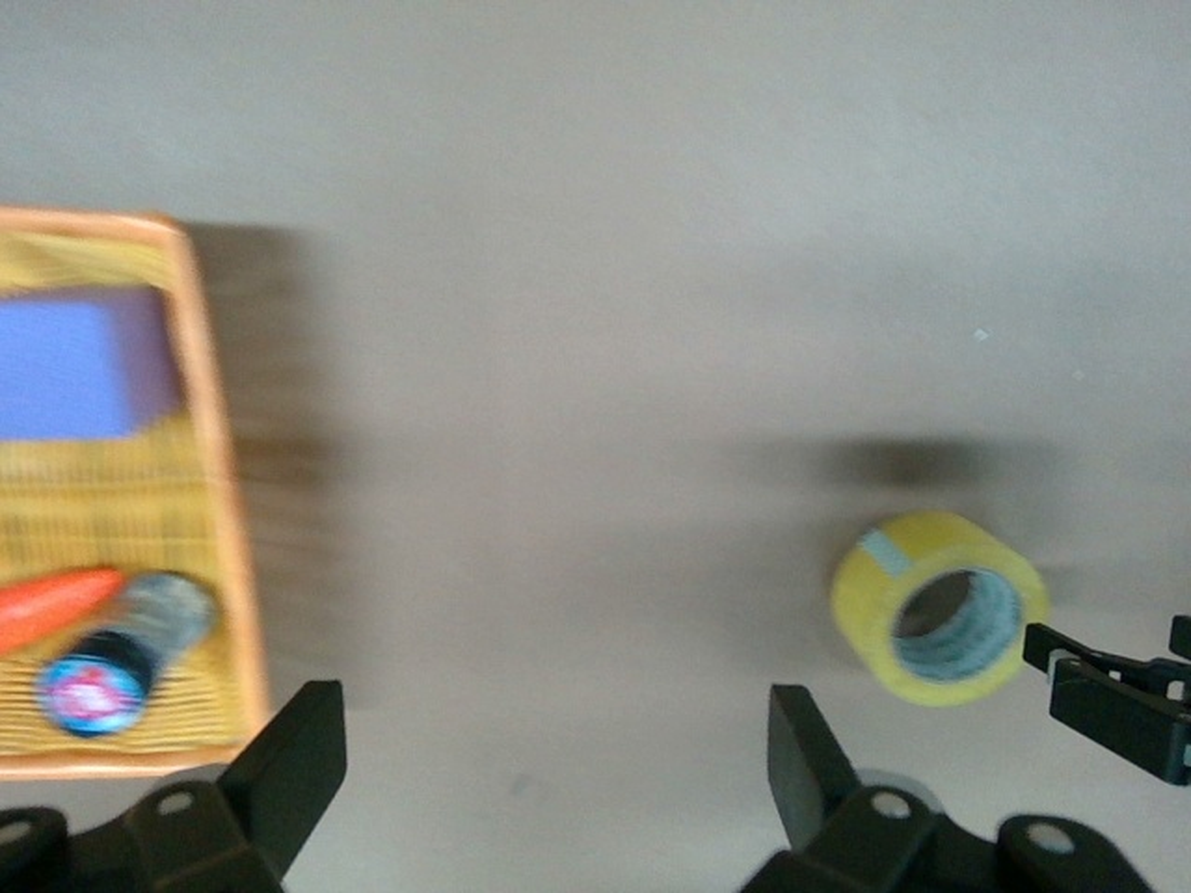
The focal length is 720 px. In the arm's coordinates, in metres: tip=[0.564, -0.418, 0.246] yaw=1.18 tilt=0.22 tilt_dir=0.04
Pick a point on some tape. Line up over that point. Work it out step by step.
Tape: at (920, 566)
Spot straight below the gripper: (540, 436)
Error right in the image ≈ 0.206 m
Error up in the image ≈ -0.071 m
Image right, in the arm's axes = (cos(yaw), sin(yaw)) = (cos(1.18), sin(1.18)) = (0.381, 0.925)
Image up, in the arm's axes = (-sin(yaw), cos(yaw)) = (-0.925, 0.381)
Move = error right × image right + error up × image up = 0.206 × (0.381, 0.925) + (-0.071) × (-0.925, 0.381) = (0.144, 0.163) m
Target = tip + move = (0.564, -0.418) + (0.144, 0.163) = (0.708, -0.255) m
Length of the move = √(0.144² + 0.163²) = 0.217 m
Lined up already (within 0.02 m)? 0.217 ≥ 0.02, so no
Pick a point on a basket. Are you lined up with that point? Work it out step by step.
Basket: at (146, 501)
Spot straight below the gripper: (540, 436)
Error right in the image ≈ -0.215 m
Error up in the image ≈ -0.024 m
Image right, in the arm's axes = (cos(yaw), sin(yaw)) = (cos(1.18), sin(1.18)) = (0.381, 0.925)
Image up, in the arm's axes = (-sin(yaw), cos(yaw)) = (-0.925, 0.381)
Move = error right × image right + error up × image up = -0.215 × (0.381, 0.925) + (-0.024) × (-0.925, 0.381) = (-0.060, -0.208) m
Target = tip + move = (0.564, -0.418) + (-0.060, -0.208) = (0.504, -0.626) m
Length of the move = √((-0.060)² + (-0.208)²) = 0.216 m
Lined up (within 0.02 m)? 0.216 ≥ 0.02, so no
